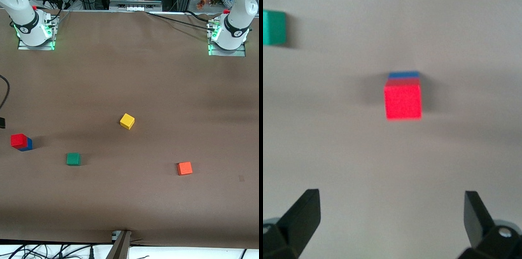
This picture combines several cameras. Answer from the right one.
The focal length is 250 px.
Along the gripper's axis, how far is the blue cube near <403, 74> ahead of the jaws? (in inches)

about 10.2 inches

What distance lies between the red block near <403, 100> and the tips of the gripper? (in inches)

about 7.3 inches

